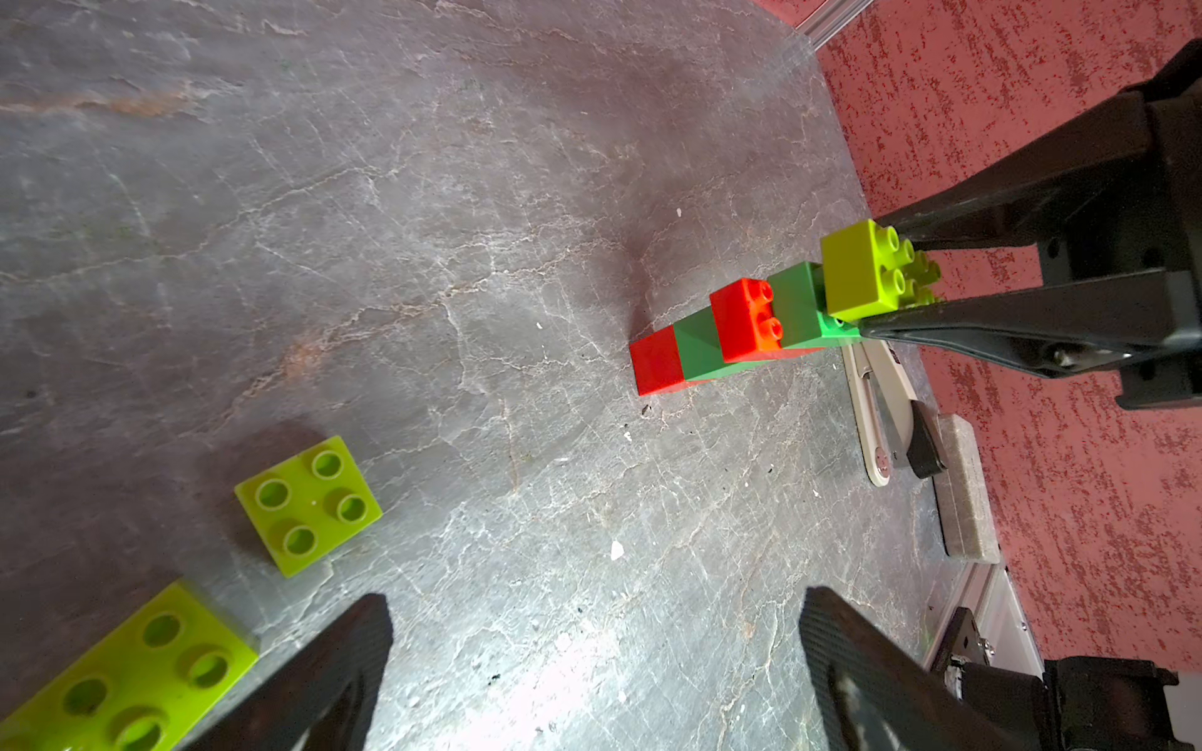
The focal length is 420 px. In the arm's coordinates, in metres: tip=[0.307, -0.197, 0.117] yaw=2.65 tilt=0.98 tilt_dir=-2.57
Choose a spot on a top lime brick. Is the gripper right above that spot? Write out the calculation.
Top lime brick: pixel (878, 277)
Where the gripper would land: (448, 576)
Error right in the picture ≈ 0.104 m
Error up in the picture ≈ 0.099 m
Picture right, in the arm's axes = (cos(yaw), sin(yaw)) = (cos(2.65), sin(2.65)) = (-0.882, 0.472)
Picture up, in the arm's axes = (-sin(yaw), cos(yaw)) = (-0.472, -0.882)
Move = error right × picture right + error up × picture up = 0.104 × (-0.882, 0.472) + 0.099 × (-0.472, -0.882) = (-0.138, -0.038) m
Goal = tip + move = (0.307, -0.197) + (-0.138, -0.038) = (0.169, -0.235) m
Length of the move = √((-0.138)² + (-0.038)²) = 0.143 m
Lined up (within 0.02 m)? 0.143 ≥ 0.02, so no
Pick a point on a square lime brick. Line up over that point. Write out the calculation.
Square lime brick: pixel (310, 504)
Where the gripper would land: (448, 576)
Error right in the picture ≈ -0.055 m
Error up in the picture ≈ 0.024 m
Picture right, in the arm's axes = (cos(yaw), sin(yaw)) = (cos(2.65), sin(2.65)) = (-0.882, 0.472)
Picture up, in the arm's axes = (-sin(yaw), cos(yaw)) = (-0.472, -0.882)
Move = error right × picture right + error up × picture up = -0.055 × (-0.882, 0.472) + 0.024 × (-0.472, -0.882) = (0.037, -0.047) m
Goal = tip + move = (0.307, -0.197) + (0.037, -0.047) = (0.344, -0.244) m
Length of the move = √(0.037² + (-0.047)²) = 0.060 m
Lined up to begin with (within 0.02 m)? 0.060 ≥ 0.02, so no
